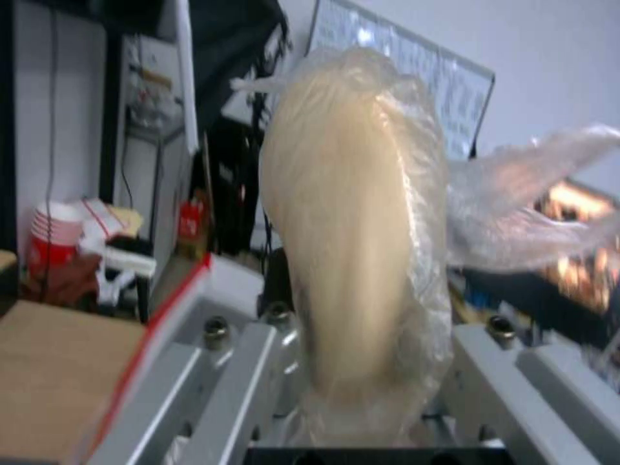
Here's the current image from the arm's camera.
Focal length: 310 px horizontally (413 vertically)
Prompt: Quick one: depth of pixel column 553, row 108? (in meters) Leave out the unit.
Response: 2.491

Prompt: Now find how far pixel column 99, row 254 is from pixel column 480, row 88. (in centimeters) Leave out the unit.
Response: 255.2

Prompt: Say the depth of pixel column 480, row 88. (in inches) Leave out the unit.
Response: 92.5

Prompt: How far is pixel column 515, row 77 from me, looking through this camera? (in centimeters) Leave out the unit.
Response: 239.4

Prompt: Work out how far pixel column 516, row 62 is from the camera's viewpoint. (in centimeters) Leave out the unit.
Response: 236.5

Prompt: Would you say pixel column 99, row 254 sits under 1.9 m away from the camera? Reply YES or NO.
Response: YES

